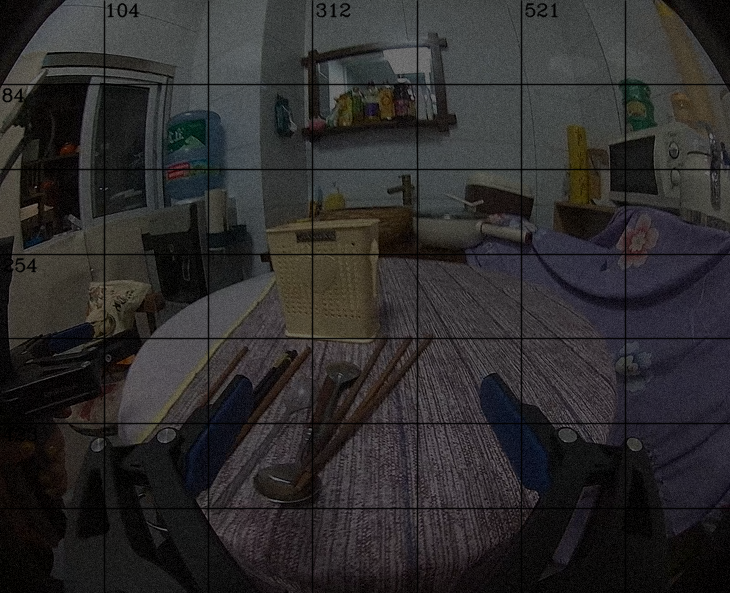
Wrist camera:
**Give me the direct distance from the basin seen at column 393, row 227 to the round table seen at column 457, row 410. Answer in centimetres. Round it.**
87

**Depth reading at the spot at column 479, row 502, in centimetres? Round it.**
14

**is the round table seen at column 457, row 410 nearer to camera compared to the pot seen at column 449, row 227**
yes

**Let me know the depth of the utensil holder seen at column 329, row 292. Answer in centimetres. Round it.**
36

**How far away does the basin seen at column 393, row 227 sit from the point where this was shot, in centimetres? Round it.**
102

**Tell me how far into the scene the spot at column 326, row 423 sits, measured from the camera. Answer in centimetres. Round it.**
23

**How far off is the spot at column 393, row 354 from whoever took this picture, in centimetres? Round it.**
34

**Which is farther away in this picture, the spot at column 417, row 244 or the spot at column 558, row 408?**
spot at column 417, row 244

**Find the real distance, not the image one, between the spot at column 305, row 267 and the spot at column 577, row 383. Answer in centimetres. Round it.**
36

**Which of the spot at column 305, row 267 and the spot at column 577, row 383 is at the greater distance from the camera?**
spot at column 305, row 267

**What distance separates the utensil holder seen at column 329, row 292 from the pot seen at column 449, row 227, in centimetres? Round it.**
65

